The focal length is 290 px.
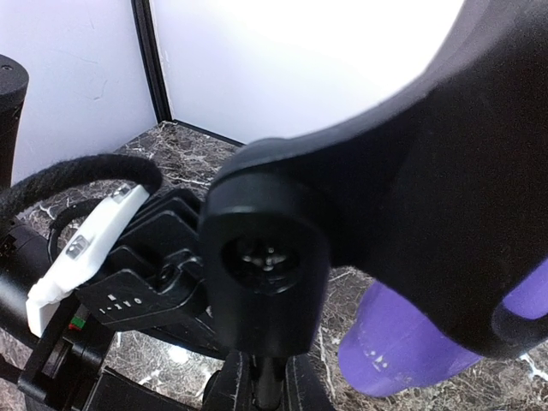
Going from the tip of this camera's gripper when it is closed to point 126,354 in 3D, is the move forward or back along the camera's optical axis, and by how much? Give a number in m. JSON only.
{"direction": "forward", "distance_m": 0.182}

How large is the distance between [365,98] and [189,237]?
15.04 inches

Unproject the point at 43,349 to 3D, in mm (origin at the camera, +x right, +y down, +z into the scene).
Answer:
(-87, 56, 82)

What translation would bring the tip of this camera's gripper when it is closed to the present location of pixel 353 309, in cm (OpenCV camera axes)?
(9.9, 6.6, 21.9)

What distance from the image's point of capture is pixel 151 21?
0.524 meters

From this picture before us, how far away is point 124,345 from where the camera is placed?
28.2cm

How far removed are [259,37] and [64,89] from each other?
1.295 feet

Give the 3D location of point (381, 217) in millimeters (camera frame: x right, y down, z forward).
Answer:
(18, 2, 44)

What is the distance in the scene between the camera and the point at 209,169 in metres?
0.504

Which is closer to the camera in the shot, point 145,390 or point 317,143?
point 317,143

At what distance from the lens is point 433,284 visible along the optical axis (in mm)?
44

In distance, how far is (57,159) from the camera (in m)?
0.500

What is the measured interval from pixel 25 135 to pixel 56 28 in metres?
0.213

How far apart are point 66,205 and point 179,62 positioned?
0.371 metres

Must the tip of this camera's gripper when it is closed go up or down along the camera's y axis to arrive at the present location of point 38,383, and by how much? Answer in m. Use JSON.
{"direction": "down", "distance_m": 0.017}

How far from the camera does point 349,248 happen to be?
48 mm

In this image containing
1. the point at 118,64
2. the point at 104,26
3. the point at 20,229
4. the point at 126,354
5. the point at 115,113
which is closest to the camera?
the point at 20,229

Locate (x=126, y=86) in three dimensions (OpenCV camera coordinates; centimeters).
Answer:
(-31.7, -27.2, 57.7)

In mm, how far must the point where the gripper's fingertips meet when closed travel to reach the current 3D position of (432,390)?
265

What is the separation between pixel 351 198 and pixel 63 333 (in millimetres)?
121

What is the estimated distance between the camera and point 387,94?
14.03 inches

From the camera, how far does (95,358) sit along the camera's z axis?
9.6 cm

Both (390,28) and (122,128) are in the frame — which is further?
(122,128)

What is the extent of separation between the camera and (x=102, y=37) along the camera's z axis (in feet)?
1.554

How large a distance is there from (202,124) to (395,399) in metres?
0.620

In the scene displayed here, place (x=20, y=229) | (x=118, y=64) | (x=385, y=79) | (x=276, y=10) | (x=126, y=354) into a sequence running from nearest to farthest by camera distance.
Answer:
1. (x=20, y=229)
2. (x=126, y=354)
3. (x=385, y=79)
4. (x=276, y=10)
5. (x=118, y=64)

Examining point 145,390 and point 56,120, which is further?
point 56,120
